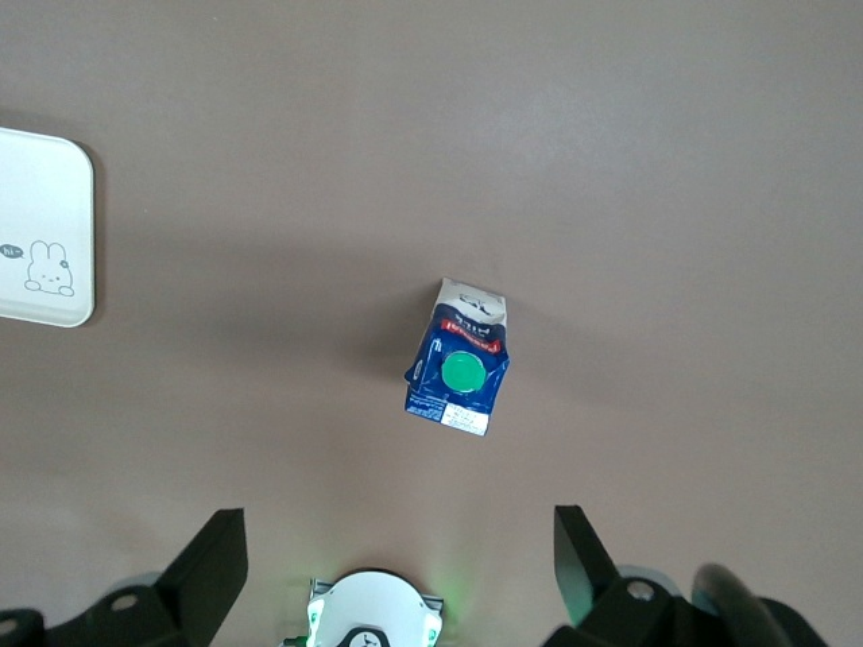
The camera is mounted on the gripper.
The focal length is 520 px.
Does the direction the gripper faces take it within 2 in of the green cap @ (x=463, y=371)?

yep

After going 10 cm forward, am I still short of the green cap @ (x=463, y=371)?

yep

